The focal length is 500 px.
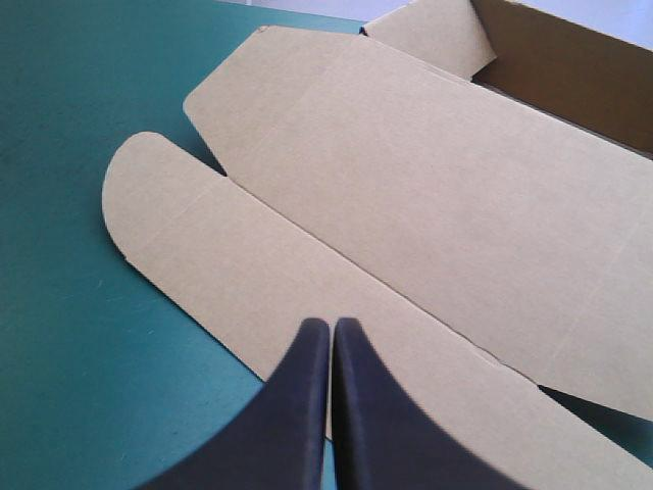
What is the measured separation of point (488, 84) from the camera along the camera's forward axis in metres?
0.61

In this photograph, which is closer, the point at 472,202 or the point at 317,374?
the point at 317,374

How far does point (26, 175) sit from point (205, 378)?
0.24 meters

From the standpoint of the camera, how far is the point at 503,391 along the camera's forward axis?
30.1cm

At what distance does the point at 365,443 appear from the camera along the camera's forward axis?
0.07 m

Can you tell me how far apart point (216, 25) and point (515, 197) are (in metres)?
0.45

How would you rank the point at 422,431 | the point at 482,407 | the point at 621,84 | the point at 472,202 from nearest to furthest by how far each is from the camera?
the point at 422,431, the point at 482,407, the point at 472,202, the point at 621,84

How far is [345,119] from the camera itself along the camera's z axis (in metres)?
0.41

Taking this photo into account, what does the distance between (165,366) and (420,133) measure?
0.25 meters

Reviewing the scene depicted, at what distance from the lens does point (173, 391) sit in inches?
11.78

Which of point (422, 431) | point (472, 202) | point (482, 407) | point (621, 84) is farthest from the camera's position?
point (621, 84)

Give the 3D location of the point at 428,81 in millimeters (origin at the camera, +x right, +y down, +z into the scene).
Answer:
(84, -114, 412)

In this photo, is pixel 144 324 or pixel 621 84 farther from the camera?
pixel 621 84

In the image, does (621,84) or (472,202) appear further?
(621,84)

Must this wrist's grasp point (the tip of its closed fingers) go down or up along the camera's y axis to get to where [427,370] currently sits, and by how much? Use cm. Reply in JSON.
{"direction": "down", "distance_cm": 5.9}

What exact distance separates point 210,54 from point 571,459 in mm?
519

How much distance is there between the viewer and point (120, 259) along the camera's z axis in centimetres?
36.5

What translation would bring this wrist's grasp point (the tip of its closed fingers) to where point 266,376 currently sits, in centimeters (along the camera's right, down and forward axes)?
(-3.7, 6.3, 18.9)

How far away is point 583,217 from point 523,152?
62mm

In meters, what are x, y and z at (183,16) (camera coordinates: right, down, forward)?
(-0.179, -0.259, 0.643)

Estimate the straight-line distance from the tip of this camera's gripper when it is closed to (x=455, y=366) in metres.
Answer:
0.21

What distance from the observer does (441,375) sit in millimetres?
309

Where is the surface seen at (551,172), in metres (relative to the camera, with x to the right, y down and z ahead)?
(0.161, -0.035, 0.361)

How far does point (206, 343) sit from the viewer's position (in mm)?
324

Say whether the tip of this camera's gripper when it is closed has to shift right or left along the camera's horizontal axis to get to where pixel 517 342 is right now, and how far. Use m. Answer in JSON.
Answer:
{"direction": "right", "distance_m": 0.119}

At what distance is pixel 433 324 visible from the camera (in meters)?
0.33

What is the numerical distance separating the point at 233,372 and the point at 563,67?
46.5 cm
